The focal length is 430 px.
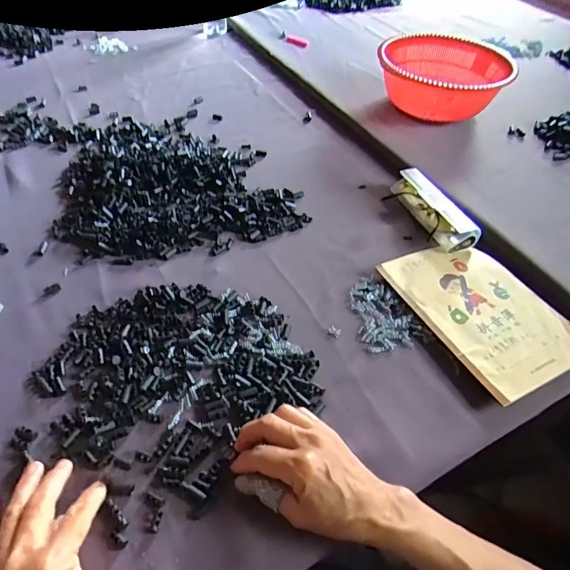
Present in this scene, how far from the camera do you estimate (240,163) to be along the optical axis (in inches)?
27.18

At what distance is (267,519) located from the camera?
0.345m

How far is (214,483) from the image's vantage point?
36.2 centimetres

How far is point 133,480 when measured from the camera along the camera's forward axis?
36.4 cm

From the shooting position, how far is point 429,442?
15.62 inches

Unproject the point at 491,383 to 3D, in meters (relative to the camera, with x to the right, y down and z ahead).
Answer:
(0.205, 0.098, 0.425)

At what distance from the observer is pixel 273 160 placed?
710 mm

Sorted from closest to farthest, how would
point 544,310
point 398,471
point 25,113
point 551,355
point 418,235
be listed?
point 398,471
point 551,355
point 544,310
point 418,235
point 25,113

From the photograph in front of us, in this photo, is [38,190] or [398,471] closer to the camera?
[398,471]

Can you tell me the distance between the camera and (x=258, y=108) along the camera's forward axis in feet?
2.749

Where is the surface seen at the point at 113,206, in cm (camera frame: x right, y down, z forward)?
(-23.5, -10.8, 58.7)

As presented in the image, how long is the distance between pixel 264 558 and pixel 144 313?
0.271m

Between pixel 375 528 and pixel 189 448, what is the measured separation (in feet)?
0.553

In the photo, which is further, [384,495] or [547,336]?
[547,336]

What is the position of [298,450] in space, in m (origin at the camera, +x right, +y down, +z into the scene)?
(0.010, 0.127, 0.327)

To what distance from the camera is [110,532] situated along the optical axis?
33.6cm

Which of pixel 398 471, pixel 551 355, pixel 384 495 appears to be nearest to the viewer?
pixel 384 495

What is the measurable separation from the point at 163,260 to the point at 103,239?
3.31 inches

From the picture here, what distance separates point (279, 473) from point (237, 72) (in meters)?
0.892

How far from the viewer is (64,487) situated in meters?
0.341

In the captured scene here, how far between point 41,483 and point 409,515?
0.937ft

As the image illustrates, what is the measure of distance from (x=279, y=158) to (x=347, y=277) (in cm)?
28.3

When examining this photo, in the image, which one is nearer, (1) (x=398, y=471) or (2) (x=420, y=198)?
(1) (x=398, y=471)
